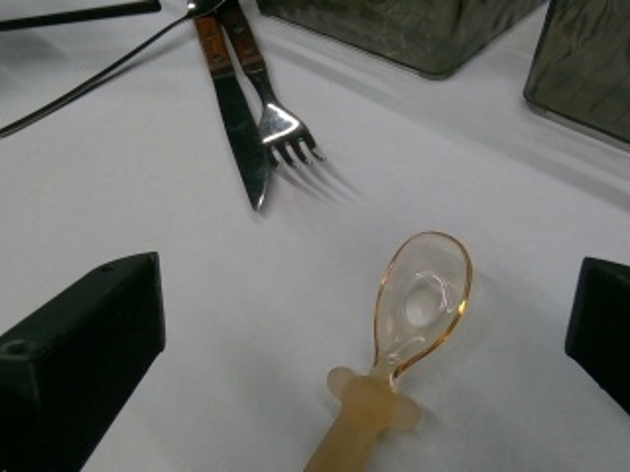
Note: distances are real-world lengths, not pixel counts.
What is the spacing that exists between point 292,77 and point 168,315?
5.69 inches

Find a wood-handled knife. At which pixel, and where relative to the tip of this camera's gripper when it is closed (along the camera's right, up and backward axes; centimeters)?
[233,128], offset (-4.9, 5.7, -9.0)

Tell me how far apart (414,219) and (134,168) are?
13.3 centimetres

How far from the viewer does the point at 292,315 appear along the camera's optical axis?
0.145 m

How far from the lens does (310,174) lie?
0.607 ft

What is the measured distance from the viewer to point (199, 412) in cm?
12.9

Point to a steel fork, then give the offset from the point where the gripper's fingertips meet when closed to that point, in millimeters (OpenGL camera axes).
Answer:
(272, 109), offset (-31, 69, -97)

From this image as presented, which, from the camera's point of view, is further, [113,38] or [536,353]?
[113,38]

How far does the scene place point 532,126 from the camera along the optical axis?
0.605 ft

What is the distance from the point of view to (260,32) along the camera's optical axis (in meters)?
0.267

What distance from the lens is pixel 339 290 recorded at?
14.8cm

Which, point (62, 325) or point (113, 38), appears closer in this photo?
point (62, 325)

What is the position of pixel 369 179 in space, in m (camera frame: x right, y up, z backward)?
(0.023, 0.023, -0.178)

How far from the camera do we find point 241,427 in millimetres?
125

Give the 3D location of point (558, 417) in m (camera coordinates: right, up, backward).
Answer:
(0.066, -0.049, -0.114)

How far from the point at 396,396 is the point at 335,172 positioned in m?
0.098

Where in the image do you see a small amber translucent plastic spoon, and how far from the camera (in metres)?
[416,305], 0.140 metres

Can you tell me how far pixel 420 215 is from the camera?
163 millimetres

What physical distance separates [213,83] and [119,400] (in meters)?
0.192

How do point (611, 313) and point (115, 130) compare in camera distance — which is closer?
point (611, 313)
